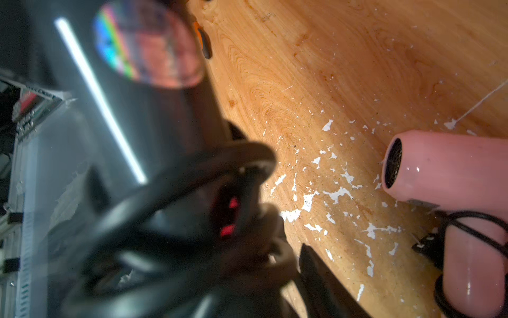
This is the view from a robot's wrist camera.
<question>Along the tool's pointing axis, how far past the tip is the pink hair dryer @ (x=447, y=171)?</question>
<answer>~7.3 centimetres.</answer>
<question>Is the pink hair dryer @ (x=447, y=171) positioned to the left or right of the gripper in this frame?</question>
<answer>Right.</answer>
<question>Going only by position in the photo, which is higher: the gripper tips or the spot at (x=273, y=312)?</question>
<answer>The gripper tips.</answer>
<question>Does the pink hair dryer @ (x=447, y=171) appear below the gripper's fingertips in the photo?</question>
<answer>No.</answer>
